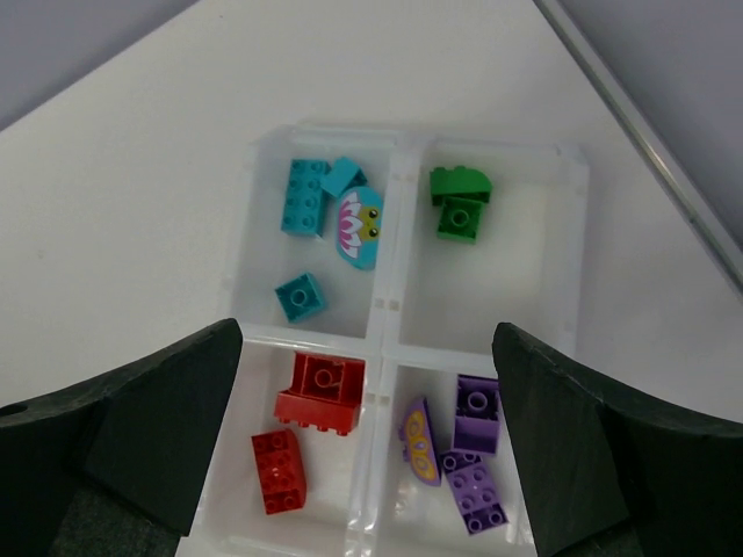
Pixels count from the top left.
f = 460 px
> Suppose the white tray at pixel (535, 237) and a cup placed at the exact middle of the image trade positions. Which way does the white tray at pixel (535, 237) travel, right or left?
A) left
B) right
A
> If a laser dot intended for the teal square plastic brick at pixel (300, 296) fell on the purple brick at pixel (416, 434), would the dot be off to the right or left of where it should be?
A) left
B) right
B
> Which image direction, left or right, takes a centred tool toward the white tray at pixel (535, 237)?
A) left
B) right
B
> As a shutter curtain closes across the frame starting from the left, which is hidden last, the teal square plastic brick at pixel (300, 296) or the green brick at pixel (462, 182)?
A) the teal square plastic brick
B) the green brick
B
